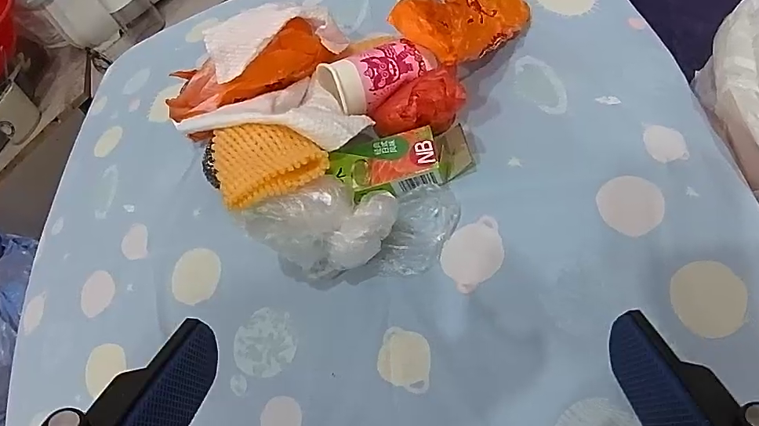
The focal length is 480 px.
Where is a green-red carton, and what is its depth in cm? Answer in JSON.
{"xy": [401, 158], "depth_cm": 33.0}
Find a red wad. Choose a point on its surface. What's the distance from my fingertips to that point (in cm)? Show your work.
Where the fingertips would meet: pixel (408, 301), depth ≈ 13.1 cm
Red wad: pixel (420, 103), depth ≈ 34.2 cm
Forward = object depth − fingertip depth = 34.2 − 13.1 = 21.1 cm
Right of the fingertips ≈ 0.8 cm
Down from the fingertips ≈ -8.7 cm
Total distance = √(forward² + right² + down²) = √(21.1² + 0.8² + (-8.7)²) = 22.8 cm
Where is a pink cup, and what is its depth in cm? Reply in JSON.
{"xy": [381, 72], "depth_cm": 34.6}
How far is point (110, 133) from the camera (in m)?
0.512
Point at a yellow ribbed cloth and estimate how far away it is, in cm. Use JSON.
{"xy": [263, 166], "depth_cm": 27.8}
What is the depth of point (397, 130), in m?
0.348
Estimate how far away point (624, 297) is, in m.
0.262
